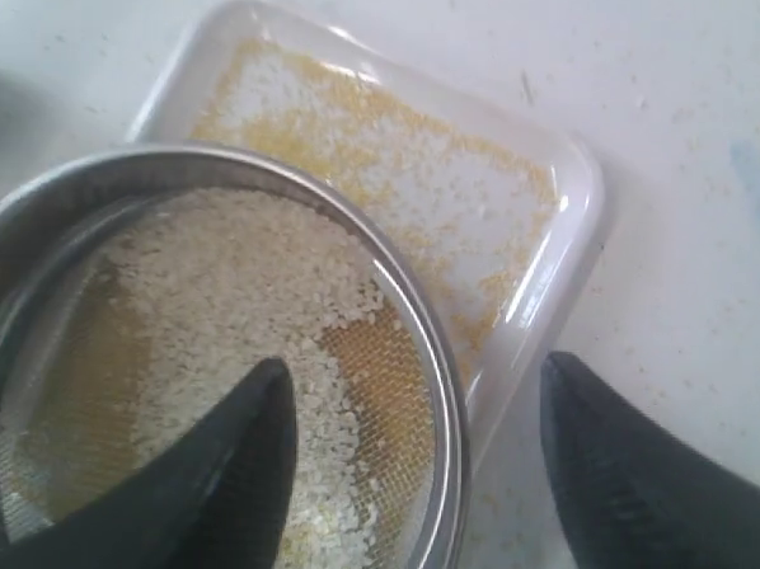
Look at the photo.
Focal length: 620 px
One statement says the sieve is right of the image centre; another says it is left. Which should be accepted, the second or the first?
(A) the first (B) the second
B

In a per-half count of items, which half's total, right or left, does the sieve add to?
(A) right (B) left
B

